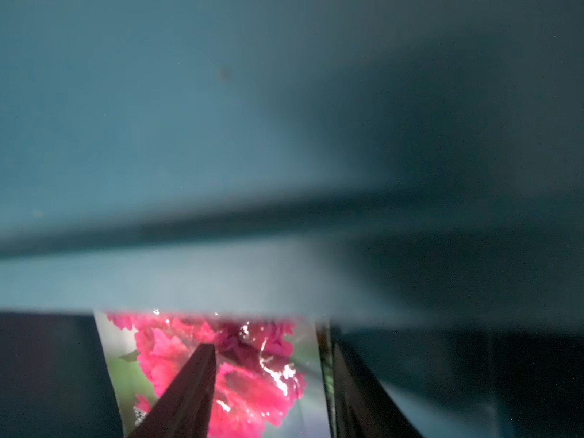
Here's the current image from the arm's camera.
sensor-to-surface at (76, 323) distance: 0.118 meters
sensor-to-surface at (279, 357) distance: 0.100 meters
sensor-to-surface at (95, 418) distance: 0.123 meters
sensor-to-surface at (318, 391) distance: 0.100 meters
